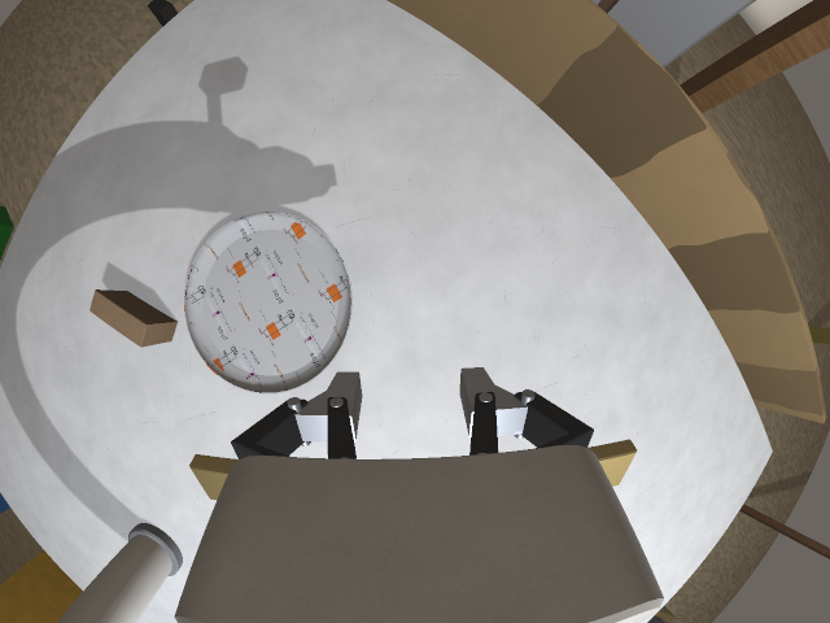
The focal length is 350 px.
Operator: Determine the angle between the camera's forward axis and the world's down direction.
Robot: 6 degrees.
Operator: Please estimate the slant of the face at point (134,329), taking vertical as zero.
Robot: 90 degrees.
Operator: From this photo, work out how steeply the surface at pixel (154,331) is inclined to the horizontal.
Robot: 90 degrees.
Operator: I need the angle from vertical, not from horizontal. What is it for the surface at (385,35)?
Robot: 90 degrees.
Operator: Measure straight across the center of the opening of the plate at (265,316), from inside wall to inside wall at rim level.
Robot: 185 mm.
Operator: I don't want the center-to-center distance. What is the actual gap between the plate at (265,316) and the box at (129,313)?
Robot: 23 mm.
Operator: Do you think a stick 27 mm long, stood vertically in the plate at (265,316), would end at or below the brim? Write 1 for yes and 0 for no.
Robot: 0
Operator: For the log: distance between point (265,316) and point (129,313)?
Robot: 151 mm.
